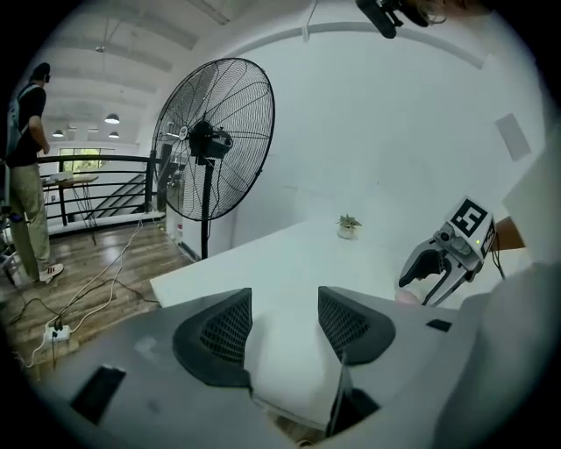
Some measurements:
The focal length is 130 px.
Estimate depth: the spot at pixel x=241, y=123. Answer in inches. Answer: The distance between the lens and the spot at pixel x=241, y=123 is 28.9 inches.
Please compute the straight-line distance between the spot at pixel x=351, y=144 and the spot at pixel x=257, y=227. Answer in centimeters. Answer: The estimated distance from the spot at pixel x=257, y=227 to the spot at pixel x=351, y=144 is 64.8 centimeters.
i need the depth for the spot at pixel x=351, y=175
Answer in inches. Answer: The spot at pixel x=351, y=175 sits 20.4 inches from the camera.
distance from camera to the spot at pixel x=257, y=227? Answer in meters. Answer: Along the camera's viewing axis, the spot at pixel x=257, y=227 is 0.772 meters out.
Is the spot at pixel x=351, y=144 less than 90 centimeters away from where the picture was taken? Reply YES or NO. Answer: YES.
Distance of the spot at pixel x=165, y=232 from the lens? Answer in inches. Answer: The estimated depth of the spot at pixel x=165, y=232 from the camera is 63.4 inches.
